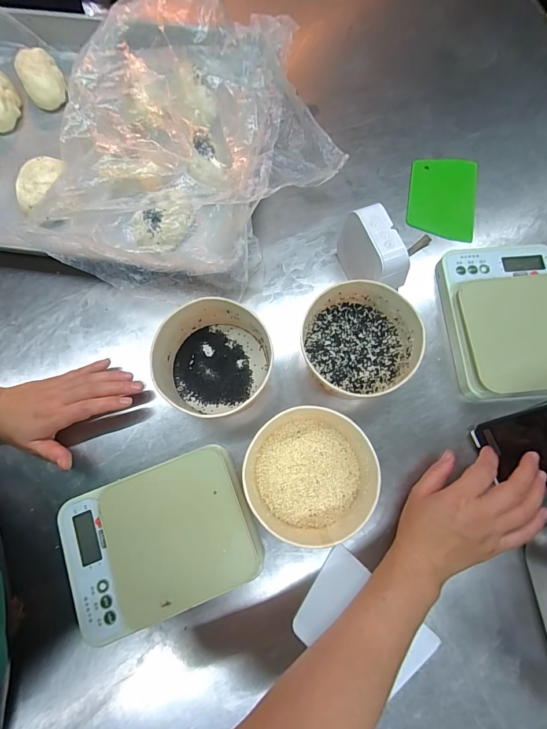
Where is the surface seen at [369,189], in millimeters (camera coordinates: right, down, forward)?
(138, -251, 506)

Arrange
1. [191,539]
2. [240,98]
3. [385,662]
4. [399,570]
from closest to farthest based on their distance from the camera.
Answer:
1. [385,662]
2. [399,570]
3. [191,539]
4. [240,98]

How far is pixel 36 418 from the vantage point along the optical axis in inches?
15.02

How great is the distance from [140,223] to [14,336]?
0.725 ft

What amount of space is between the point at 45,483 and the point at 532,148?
2.637 ft

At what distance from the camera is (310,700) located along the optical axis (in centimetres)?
25.7

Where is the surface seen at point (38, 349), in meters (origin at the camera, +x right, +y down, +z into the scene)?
(-0.304, -0.020, 0.455)

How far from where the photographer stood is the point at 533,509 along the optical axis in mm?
326

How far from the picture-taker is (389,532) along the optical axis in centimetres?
39.0

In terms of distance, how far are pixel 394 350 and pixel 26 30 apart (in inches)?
29.27

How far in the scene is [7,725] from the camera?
34.9 centimetres

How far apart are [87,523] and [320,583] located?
0.26 metres

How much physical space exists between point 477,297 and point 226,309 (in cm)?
30.8

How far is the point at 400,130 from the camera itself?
532 millimetres

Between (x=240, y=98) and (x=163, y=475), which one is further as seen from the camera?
(x=240, y=98)

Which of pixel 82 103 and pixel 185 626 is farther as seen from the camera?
pixel 82 103

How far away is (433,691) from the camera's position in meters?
0.35

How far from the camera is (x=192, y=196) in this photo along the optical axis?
1.385 feet

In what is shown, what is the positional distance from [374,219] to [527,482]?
0.30 metres

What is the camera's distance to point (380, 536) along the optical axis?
0.39 metres

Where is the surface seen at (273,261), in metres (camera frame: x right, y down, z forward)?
(0.000, -0.141, 0.480)

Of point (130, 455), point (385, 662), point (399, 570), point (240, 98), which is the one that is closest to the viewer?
point (385, 662)
